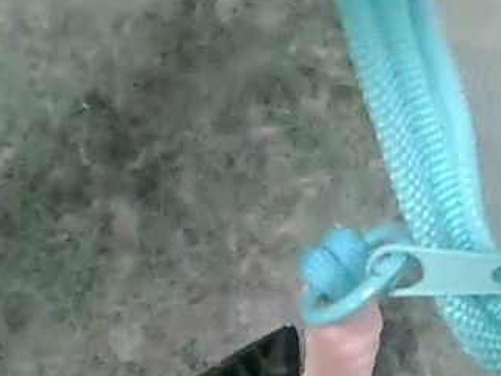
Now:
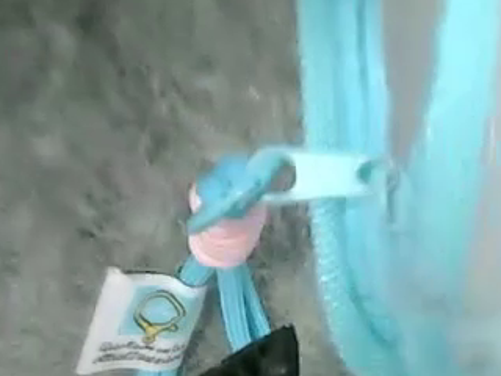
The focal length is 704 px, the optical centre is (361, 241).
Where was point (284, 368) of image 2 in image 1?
on the gripper
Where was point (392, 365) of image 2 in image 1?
out of view
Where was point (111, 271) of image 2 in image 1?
out of view
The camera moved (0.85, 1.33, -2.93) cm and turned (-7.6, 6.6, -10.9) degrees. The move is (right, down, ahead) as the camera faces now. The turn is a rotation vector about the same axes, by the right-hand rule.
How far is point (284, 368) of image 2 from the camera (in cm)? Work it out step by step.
Match in image 1: it moves with the camera, so can't triangulate
Depth by eye ~ 12.2 cm
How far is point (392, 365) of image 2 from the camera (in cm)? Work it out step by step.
Match in image 1: out of view, so can't triangulate
Depth by eye ~ 20.8 cm
